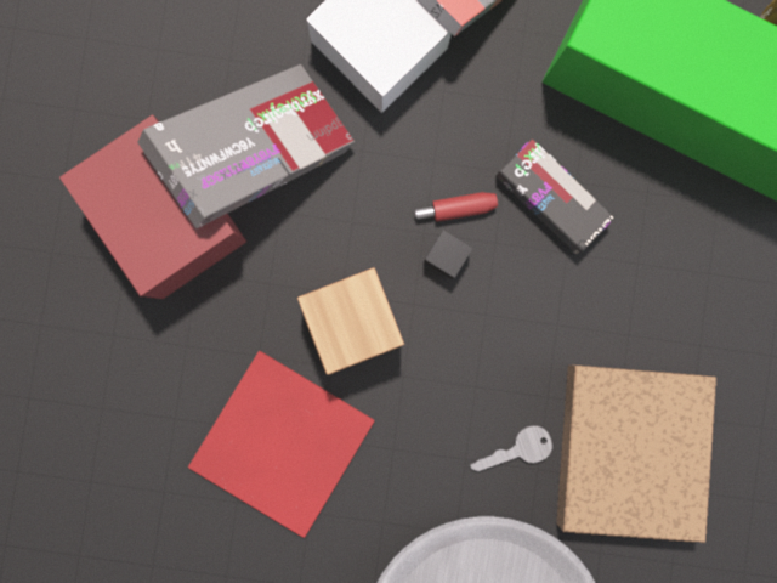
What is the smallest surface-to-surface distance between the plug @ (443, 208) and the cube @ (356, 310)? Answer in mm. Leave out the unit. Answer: 38
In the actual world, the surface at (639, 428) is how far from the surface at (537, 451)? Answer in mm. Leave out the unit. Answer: 57
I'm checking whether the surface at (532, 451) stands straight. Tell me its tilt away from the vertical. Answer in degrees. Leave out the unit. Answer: 90
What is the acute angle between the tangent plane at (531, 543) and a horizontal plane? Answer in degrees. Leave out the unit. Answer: 29
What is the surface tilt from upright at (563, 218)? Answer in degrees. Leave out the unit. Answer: 90
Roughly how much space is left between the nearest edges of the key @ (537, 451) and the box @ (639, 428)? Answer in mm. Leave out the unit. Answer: 6
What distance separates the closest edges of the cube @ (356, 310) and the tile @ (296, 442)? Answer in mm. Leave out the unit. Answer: 11
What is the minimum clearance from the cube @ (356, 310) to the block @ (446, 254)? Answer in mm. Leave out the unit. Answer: 28
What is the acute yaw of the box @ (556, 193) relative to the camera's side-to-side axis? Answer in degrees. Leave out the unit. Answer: 44
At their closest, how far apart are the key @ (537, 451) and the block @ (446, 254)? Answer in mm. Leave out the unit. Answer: 93
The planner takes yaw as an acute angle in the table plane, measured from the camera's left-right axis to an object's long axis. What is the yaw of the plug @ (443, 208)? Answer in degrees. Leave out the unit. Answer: 10
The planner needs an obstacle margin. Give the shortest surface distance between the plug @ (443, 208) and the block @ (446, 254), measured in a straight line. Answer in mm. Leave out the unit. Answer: 7
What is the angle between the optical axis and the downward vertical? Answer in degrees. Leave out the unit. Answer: 3
